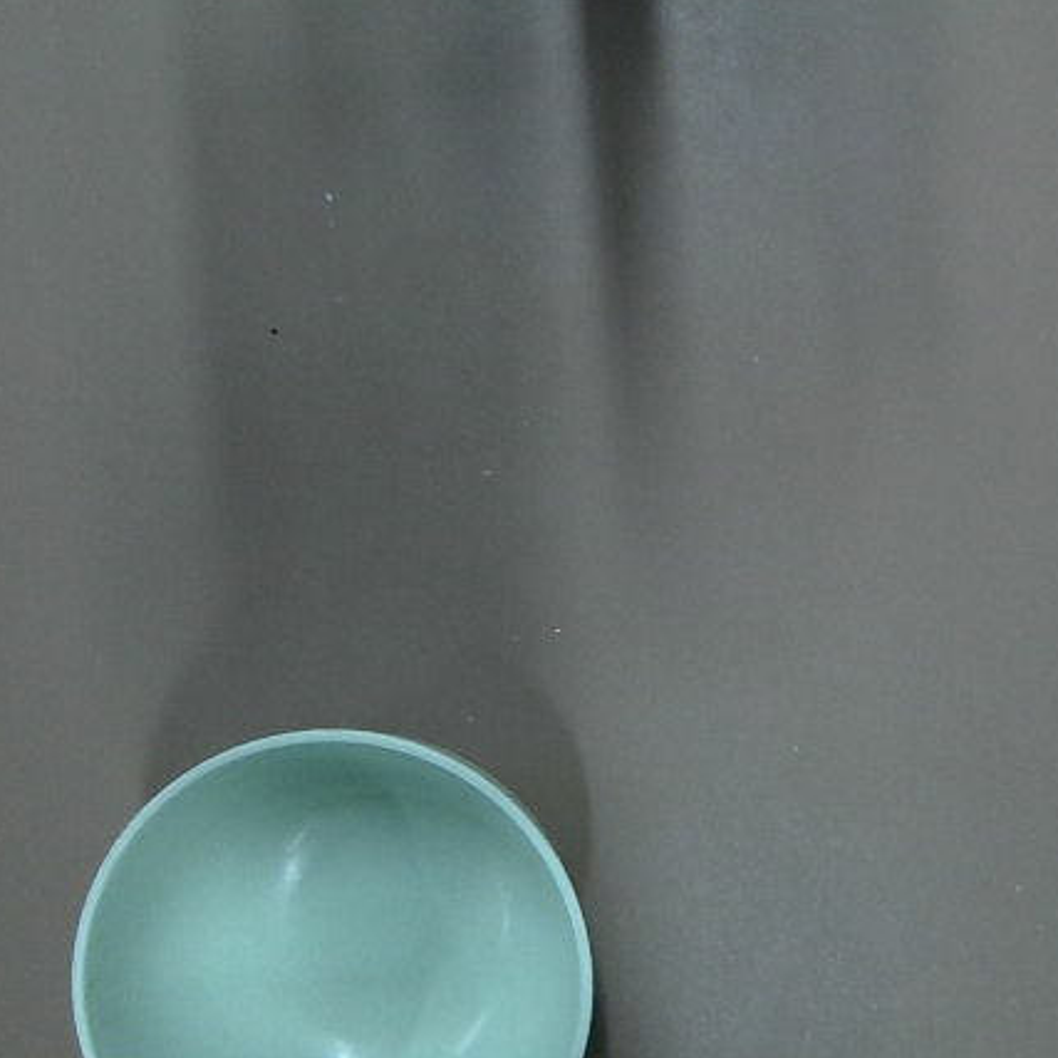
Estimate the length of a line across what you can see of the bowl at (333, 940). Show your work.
Real size: about 13.2 cm
Edge pixels: (78, 934), (585, 934)
Size in the image = 585 - 78 = 507 px
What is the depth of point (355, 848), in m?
0.34
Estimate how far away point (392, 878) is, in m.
0.34
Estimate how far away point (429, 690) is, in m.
0.35
